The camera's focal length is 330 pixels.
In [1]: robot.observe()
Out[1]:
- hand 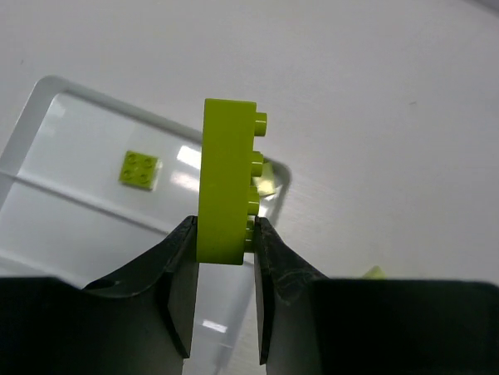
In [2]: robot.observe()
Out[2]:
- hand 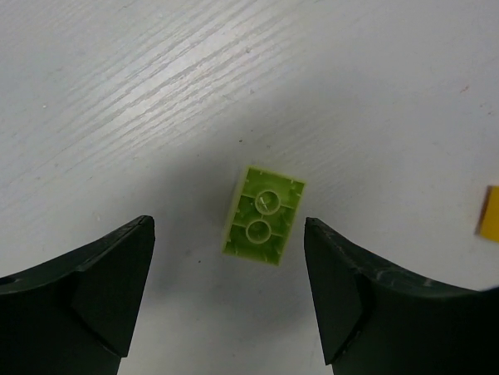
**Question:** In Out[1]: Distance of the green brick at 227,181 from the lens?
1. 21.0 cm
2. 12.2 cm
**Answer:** 2. 12.2 cm

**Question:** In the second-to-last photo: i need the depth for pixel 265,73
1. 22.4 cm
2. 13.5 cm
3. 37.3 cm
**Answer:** 3. 37.3 cm

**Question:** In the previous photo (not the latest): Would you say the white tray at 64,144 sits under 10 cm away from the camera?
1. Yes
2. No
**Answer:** 2. No

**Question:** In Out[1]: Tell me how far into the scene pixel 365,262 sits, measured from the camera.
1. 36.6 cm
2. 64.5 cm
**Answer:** 1. 36.6 cm

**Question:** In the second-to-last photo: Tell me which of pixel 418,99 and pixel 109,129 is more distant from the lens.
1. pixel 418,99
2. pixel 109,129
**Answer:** 1. pixel 418,99

